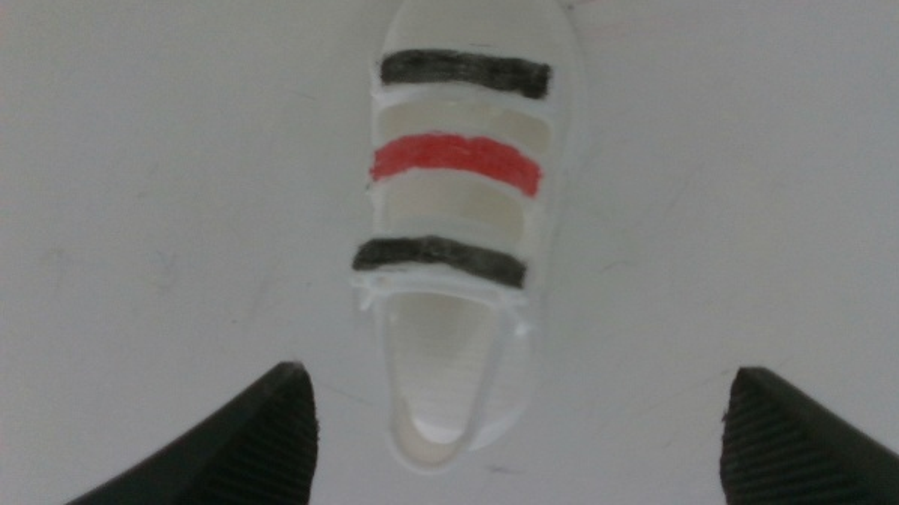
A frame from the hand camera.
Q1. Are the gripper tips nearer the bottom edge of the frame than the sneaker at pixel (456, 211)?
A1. yes

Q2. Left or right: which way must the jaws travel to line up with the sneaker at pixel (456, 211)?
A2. left

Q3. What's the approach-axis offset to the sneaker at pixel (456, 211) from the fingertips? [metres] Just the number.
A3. 0.039

